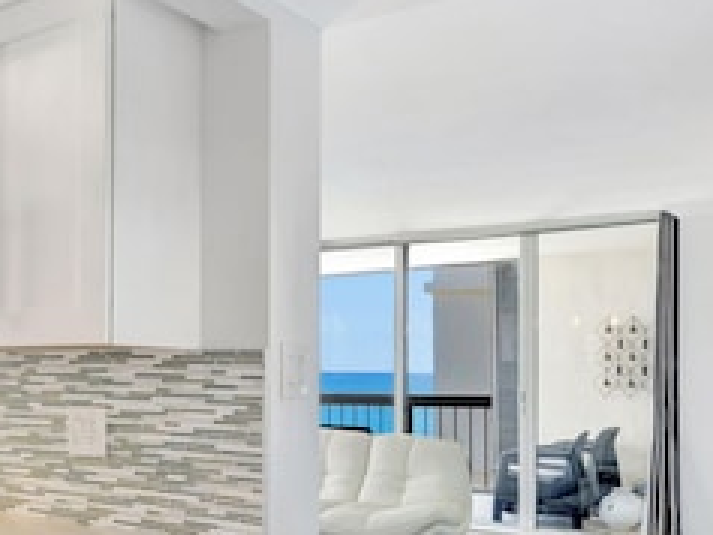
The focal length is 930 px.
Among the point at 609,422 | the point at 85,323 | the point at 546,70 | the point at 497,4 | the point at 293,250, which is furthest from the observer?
the point at 609,422

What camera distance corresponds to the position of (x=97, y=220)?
1852mm

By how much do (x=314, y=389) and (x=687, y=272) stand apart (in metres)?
5.00

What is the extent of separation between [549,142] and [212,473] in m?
3.04

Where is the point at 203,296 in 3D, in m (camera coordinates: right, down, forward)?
(-0.35, 0.07, 2.09)

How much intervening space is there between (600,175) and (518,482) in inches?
103

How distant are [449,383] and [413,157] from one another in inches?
126

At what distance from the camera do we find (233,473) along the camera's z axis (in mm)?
2045

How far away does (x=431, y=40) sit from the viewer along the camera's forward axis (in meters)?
3.16

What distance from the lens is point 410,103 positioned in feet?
12.8

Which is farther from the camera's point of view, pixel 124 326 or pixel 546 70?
pixel 546 70

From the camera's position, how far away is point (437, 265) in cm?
769

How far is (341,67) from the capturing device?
3.38 m

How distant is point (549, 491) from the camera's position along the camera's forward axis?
7069 mm

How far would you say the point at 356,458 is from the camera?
20.2 ft

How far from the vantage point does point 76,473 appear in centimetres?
228

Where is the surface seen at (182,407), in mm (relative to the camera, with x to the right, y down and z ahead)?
(-410, 330, 2127)

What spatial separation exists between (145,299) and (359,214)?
4799 mm

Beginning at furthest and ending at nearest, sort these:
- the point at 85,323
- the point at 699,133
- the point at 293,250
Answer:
the point at 699,133 > the point at 293,250 > the point at 85,323

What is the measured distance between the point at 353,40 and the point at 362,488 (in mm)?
3653

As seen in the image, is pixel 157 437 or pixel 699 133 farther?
pixel 699 133

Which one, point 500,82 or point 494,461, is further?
point 494,461

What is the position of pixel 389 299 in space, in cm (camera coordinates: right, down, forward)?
(22, 27, 778)
